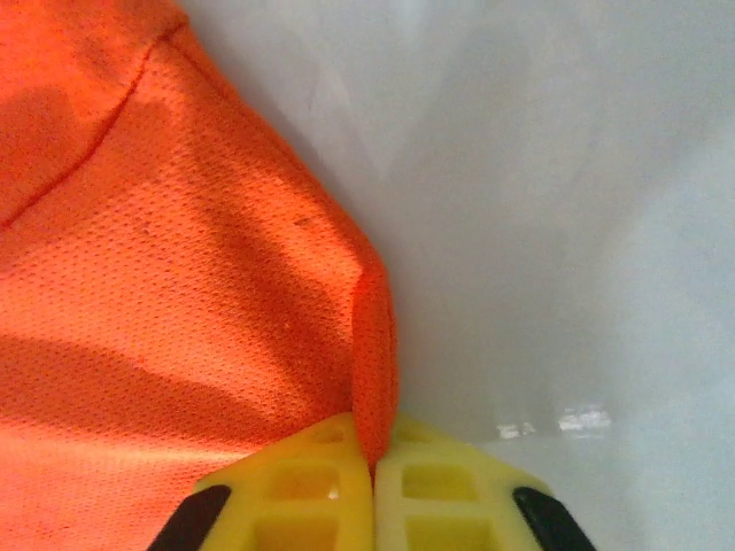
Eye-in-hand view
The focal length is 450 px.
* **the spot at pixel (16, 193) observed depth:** 78 mm
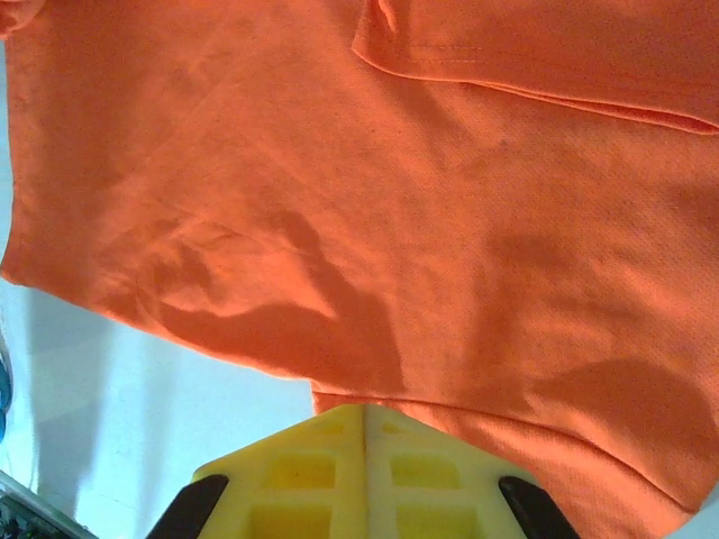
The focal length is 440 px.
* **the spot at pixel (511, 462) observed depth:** 203 mm
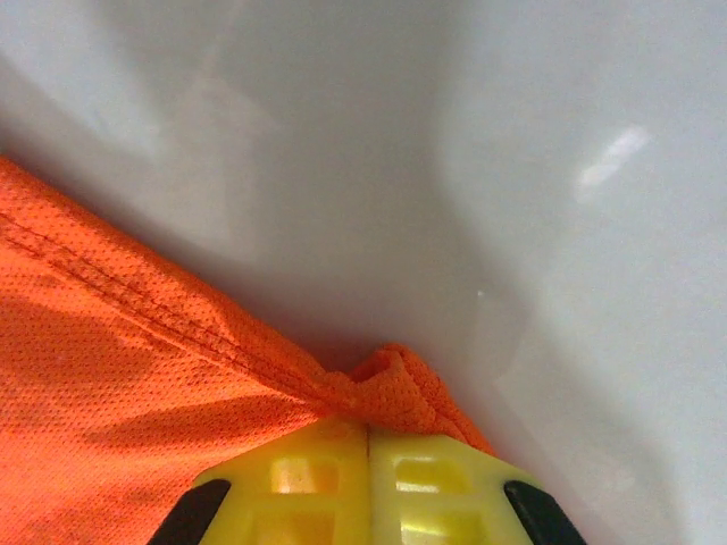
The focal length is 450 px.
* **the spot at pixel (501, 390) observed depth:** 86 mm
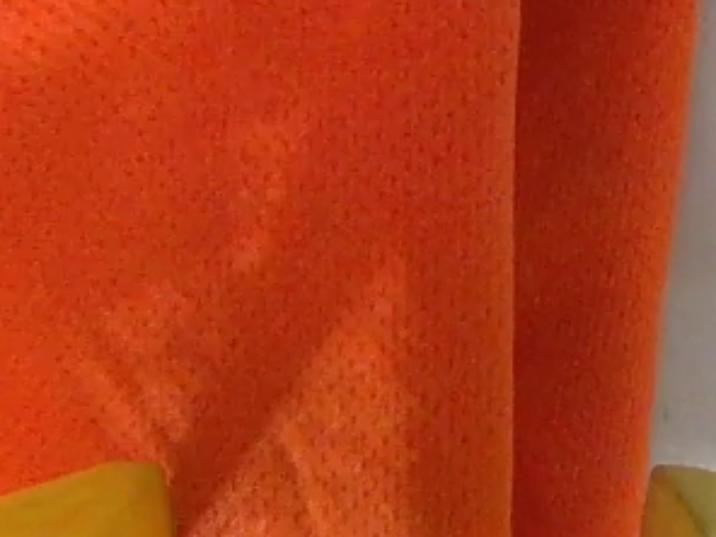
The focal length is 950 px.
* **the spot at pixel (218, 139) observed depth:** 99 mm
